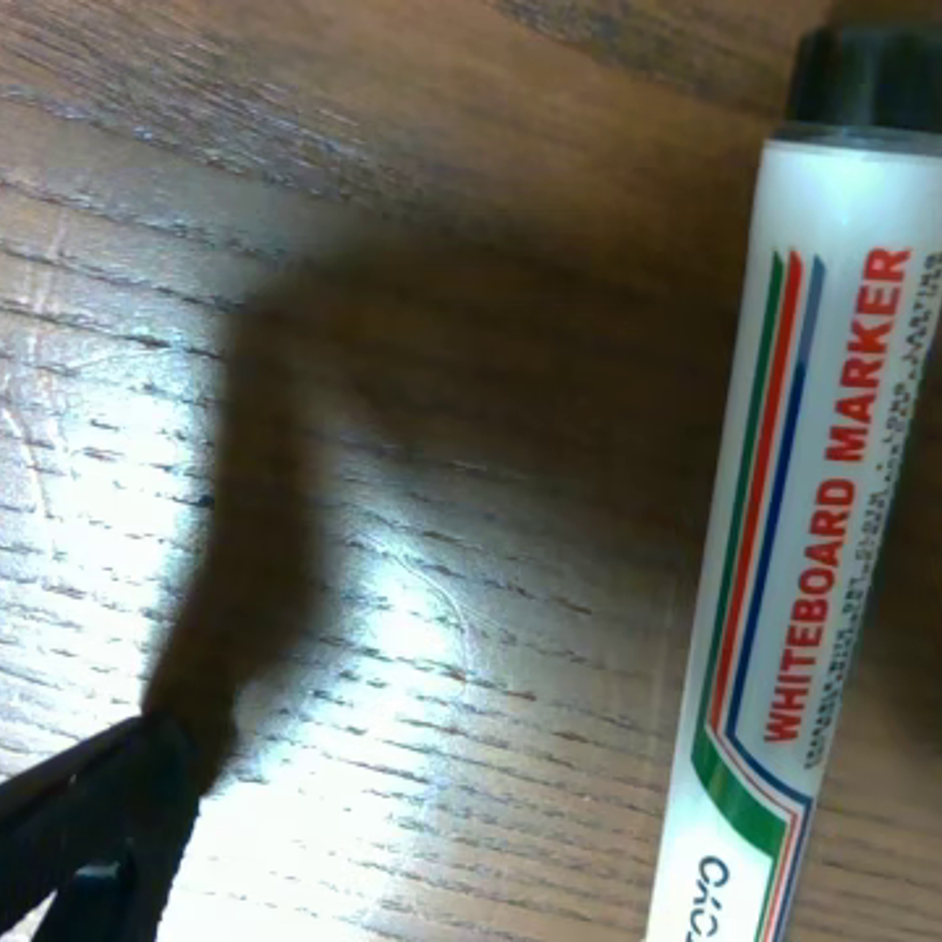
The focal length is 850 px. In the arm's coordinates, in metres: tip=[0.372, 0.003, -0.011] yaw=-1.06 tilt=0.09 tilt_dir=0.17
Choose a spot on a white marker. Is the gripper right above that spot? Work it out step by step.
White marker: pixel (867, 166)
Where the gripper would land: (581, 751)
Offset right in the picture ≈ 0.020 m
Offset up in the picture ≈ 0.064 m
Picture right, in the arm's axes = (cos(yaw), sin(yaw)) = (cos(-1.06), sin(-1.06)) = (0.489, -0.872)
Picture up, in the arm's axes = (-sin(yaw), cos(yaw)) = (0.872, 0.489)
Move = offset right × picture right + offset up × picture up = 0.020 × (0.489, -0.872) + 0.064 × (0.872, 0.489) = (0.066, 0.014) m
New position = tip + move = (0.372, 0.003) + (0.066, 0.014) = (0.438, 0.017) m
Length of the move = √(0.066² + 0.014²) = 0.067 m
Lined up (within 0.02 m)? 0.067 ≥ 0.02, so no
